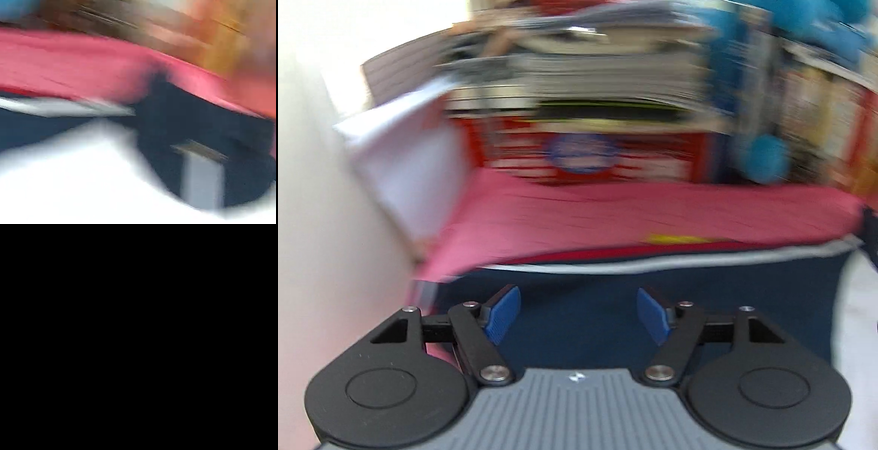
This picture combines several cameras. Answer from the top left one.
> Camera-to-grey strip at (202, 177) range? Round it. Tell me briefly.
It's about 0.28 meters away.
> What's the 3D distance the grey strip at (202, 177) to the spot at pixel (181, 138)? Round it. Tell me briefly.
Somewhere around 0.04 meters.
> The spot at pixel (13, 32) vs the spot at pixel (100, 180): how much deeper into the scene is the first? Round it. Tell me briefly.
0.13 meters behind.
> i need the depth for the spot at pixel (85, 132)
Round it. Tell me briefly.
About 0.28 meters.
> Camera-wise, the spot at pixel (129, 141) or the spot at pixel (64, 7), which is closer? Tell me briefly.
The spot at pixel (129, 141) is in front.
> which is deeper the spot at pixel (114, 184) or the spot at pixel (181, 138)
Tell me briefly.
That's the spot at pixel (181, 138).
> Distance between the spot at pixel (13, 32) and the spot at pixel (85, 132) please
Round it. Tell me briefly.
My estimate is 0.19 meters.
